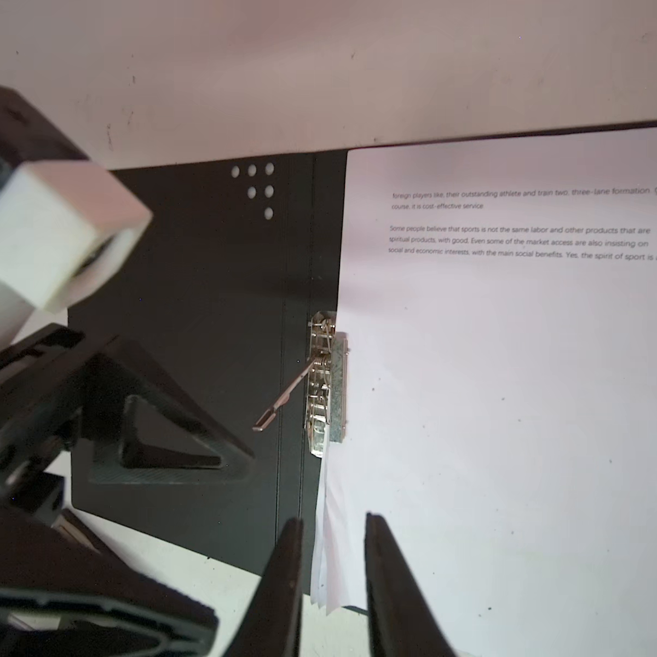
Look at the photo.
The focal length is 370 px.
From the wrist camera view, is the files near 534,370 on the gripper's left side? Reply YES or NO.
NO
lateral offset of the open folder near 194,341 from the gripper fingers (mm)? Write numbers in words.
Left by one hundred ten millimetres
How much approach distance remains between the fingertips and the open folder near 194,341 (mm)? Write numbers in words.
Two hundred six millimetres
